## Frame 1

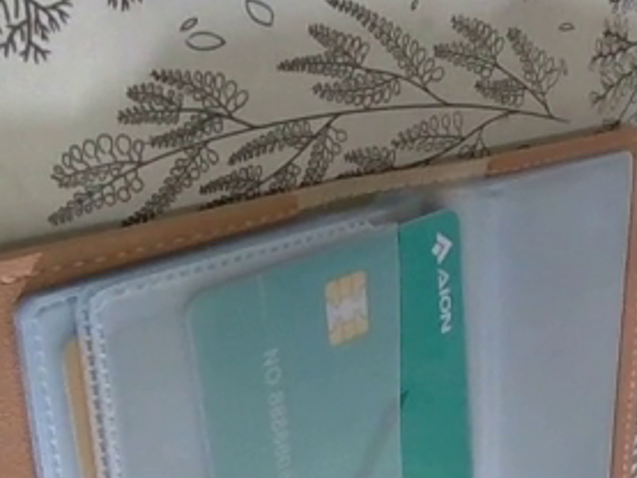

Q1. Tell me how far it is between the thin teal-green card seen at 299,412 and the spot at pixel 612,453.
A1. That's roughly 10.6 centimetres.

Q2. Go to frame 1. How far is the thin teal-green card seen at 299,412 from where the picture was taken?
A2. It's 14.1 centimetres away.

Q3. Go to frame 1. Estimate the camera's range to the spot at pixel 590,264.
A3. About 18.6 centimetres.

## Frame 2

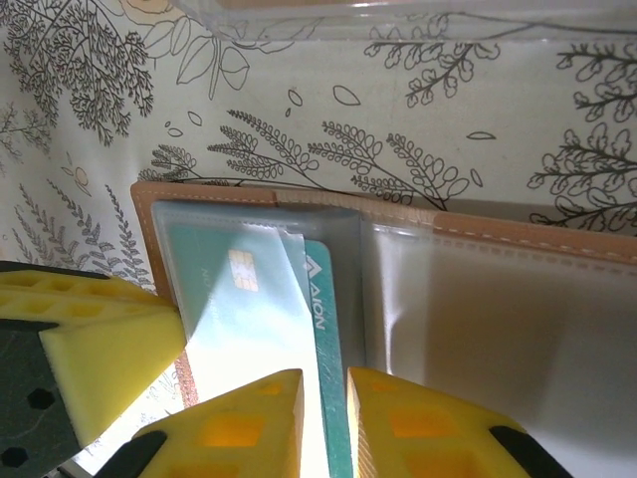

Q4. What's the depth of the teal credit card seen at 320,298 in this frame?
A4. Somewhere near 8.9 centimetres.

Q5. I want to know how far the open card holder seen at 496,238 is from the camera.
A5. Somewhere near 7.5 centimetres.

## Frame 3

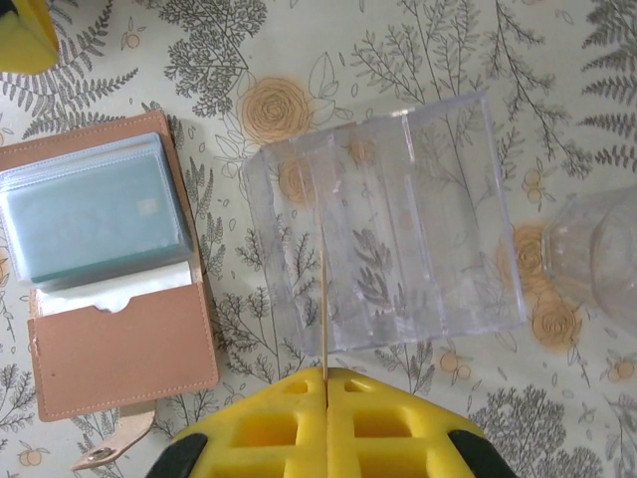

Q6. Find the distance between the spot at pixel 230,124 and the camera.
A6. It's roughly 22.4 centimetres from the lens.

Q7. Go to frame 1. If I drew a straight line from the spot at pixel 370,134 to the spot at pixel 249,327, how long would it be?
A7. Approximately 4.2 centimetres.

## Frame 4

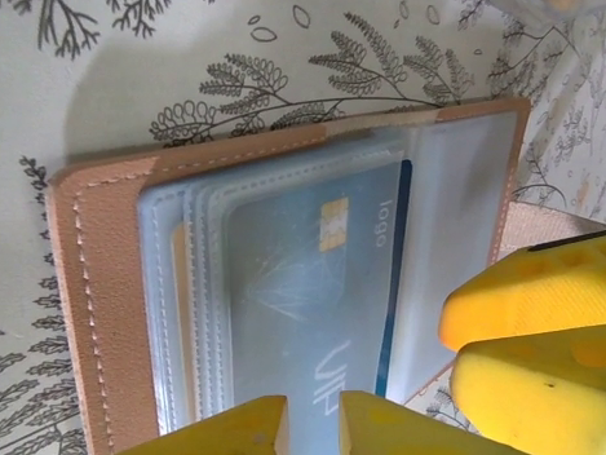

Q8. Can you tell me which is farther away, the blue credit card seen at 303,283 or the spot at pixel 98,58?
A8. The blue credit card seen at 303,283, I'd say.

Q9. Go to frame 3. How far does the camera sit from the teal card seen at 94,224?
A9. Roughly 21.3 centimetres from the viewpoint.

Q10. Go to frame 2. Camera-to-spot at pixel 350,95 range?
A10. 8.3 centimetres, roughly.

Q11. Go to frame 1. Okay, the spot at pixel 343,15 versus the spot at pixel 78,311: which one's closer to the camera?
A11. The spot at pixel 78,311 is nearer.

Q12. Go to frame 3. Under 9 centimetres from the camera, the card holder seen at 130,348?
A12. No.

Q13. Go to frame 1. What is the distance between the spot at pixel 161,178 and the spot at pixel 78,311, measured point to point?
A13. Around 2.4 centimetres, point to point.

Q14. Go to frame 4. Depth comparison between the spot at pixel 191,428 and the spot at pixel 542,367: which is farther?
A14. That's the spot at pixel 542,367.

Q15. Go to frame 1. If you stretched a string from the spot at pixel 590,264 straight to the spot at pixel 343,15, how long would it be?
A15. Somewhere around 7.9 centimetres.

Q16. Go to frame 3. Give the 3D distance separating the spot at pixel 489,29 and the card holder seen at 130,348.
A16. Close to 27.3 centimetres.

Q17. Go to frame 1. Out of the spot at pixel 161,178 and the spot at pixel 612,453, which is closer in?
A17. The spot at pixel 161,178 is in front.

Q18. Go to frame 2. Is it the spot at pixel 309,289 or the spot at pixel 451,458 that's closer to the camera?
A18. The spot at pixel 451,458 is closer.

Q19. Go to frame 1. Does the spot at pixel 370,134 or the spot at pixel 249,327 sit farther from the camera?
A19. The more distant is the spot at pixel 370,134.

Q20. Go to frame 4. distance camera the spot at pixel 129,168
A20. It's roughly 8.1 centimetres from the lens.

